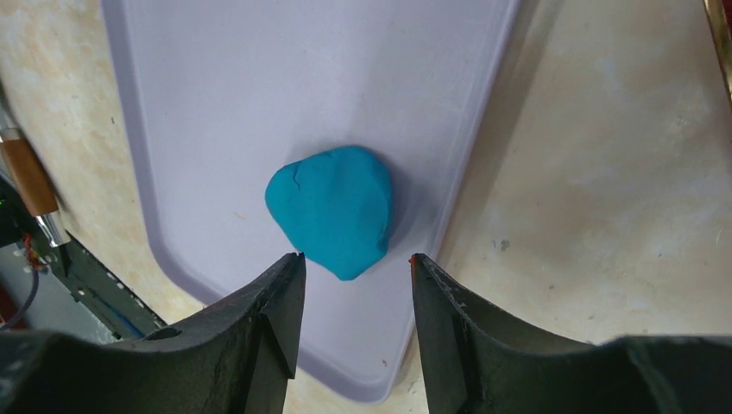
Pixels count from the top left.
Query: Which is closest to the camera between the spot at pixel (x=463, y=172) and the spot at pixel (x=696, y=166)?
Result: The spot at pixel (x=696, y=166).
Query: Is it the spot at pixel (x=42, y=341) or the spot at pixel (x=460, y=160) that's farther from the camera?
Result: The spot at pixel (x=460, y=160).
Query: Checking: how far is the spot at pixel (x=347, y=96) from my camera right now (metres)?
Result: 0.166 m.
Query: For this photo, is the spot at pixel (x=415, y=260) or the spot at pixel (x=532, y=337) closer to the camera?
Result: The spot at pixel (x=532, y=337).
Query: What's the length of the vector from the spot at pixel (x=415, y=260) to the spot at pixel (x=347, y=96) (metres)?
Result: 0.080 m.
Query: The spot at pixel (x=696, y=166) to the spot at pixel (x=532, y=337), how far (metres)?
Result: 0.092 m.
Query: distance the spot at pixel (x=463, y=172) and the spot at pixel (x=42, y=341)
Use metres.
Result: 0.142 m.
